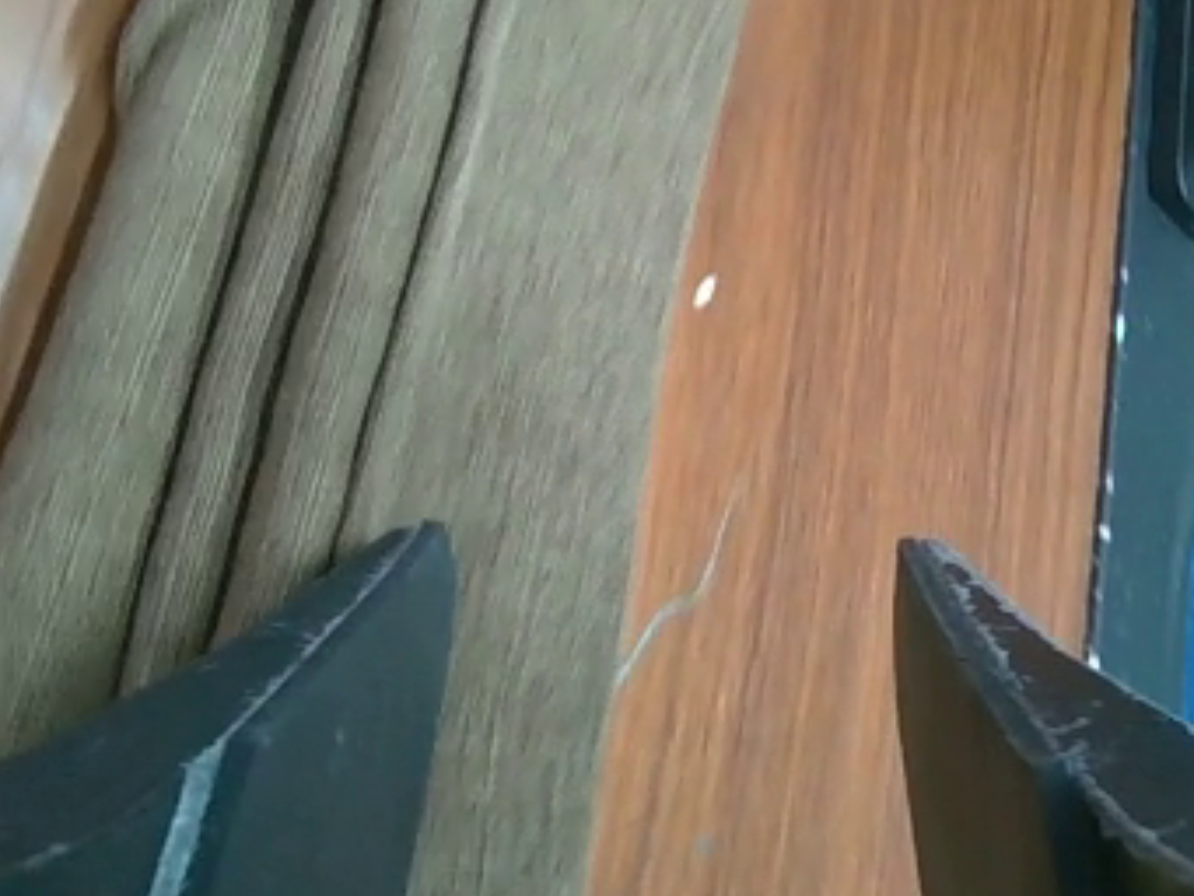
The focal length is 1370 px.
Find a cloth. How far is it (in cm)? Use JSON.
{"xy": [428, 47], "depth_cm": 16.1}
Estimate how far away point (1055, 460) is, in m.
0.338
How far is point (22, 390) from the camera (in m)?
0.144
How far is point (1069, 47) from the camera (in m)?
0.368
